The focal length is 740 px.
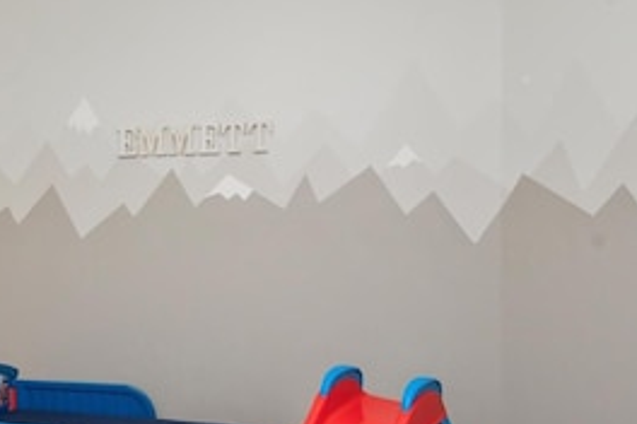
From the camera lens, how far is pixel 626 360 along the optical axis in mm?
2933

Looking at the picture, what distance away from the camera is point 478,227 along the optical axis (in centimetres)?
338

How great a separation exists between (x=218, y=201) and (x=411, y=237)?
890 millimetres

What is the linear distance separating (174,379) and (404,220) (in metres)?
1.31

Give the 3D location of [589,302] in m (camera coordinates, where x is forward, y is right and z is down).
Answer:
(3.05, 0.97, 0.34)

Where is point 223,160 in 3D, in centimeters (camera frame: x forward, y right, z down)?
(354, -47, -25)

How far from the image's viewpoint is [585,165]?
3.09m

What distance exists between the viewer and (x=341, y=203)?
3.46 m

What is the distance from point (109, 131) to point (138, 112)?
0.18 metres

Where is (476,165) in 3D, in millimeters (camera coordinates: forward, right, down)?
(3382, 631, -194)

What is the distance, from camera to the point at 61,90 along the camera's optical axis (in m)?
3.68

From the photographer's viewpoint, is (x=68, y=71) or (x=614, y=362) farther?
(x=68, y=71)

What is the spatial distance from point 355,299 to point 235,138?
93cm

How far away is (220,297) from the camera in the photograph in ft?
11.6

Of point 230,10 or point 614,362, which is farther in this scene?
point 230,10

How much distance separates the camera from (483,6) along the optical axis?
3399 mm

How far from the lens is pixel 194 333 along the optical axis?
3533 millimetres

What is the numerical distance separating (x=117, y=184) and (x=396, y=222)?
1359mm

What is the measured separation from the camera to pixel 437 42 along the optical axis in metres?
3.42

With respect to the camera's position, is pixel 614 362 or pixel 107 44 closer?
pixel 614 362

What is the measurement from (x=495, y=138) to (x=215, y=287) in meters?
1.39
